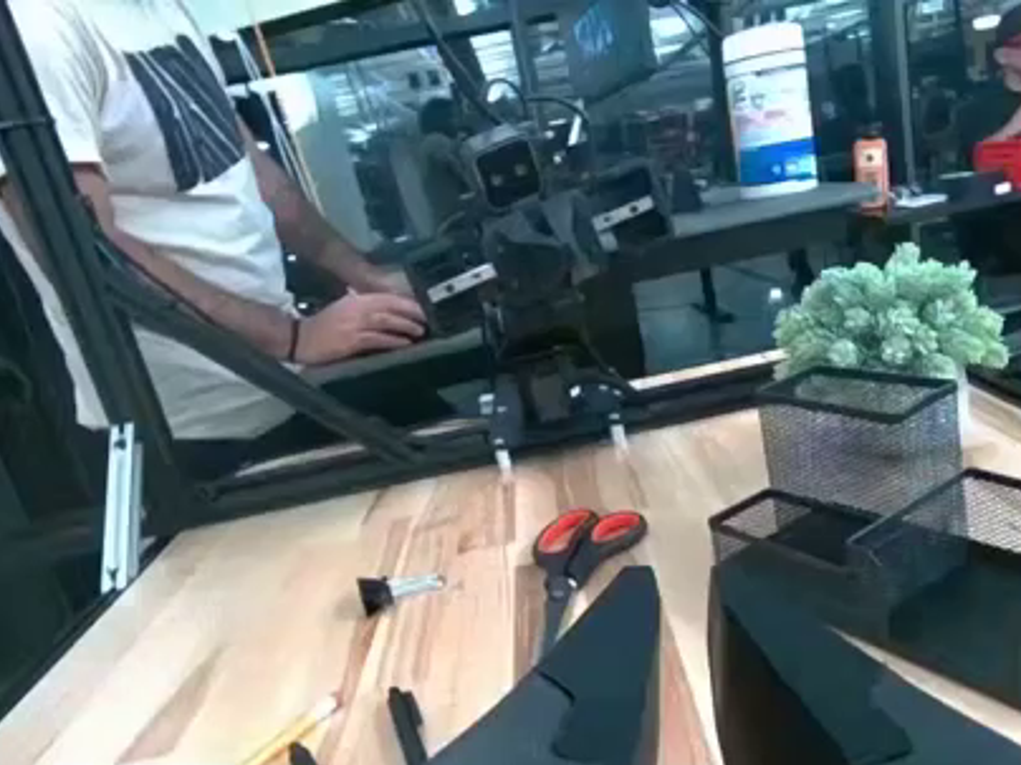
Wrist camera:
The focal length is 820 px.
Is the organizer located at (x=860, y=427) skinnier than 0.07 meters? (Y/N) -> N.
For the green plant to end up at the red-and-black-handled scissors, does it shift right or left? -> Left.
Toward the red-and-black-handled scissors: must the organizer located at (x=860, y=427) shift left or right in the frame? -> Left.
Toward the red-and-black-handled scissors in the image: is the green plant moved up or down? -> Down.
